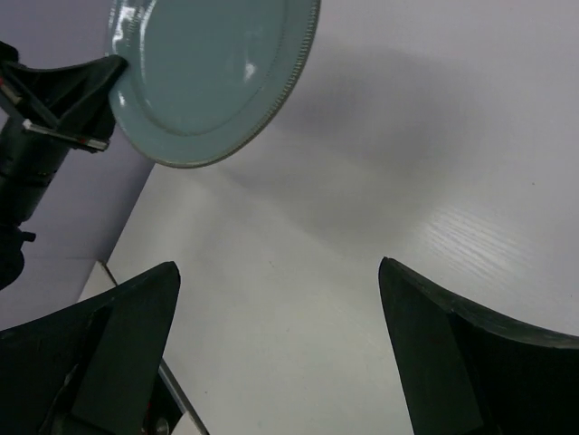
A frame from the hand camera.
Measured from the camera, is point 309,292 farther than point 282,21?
Yes.
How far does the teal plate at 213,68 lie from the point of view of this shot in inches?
Judging by eye, the teal plate at 213,68 is 10.7 inches from the camera.
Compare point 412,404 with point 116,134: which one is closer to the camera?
In the comparison between point 412,404 and point 116,134, the closer to the camera is point 412,404.
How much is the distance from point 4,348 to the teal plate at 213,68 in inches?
Taking depth into account, point 4,348 and the teal plate at 213,68 are 10.0 inches apart.
